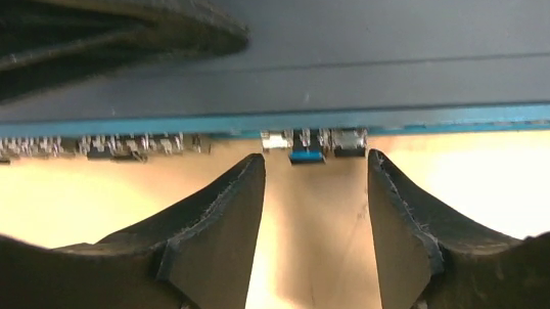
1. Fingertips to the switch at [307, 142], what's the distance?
8 millimetres.
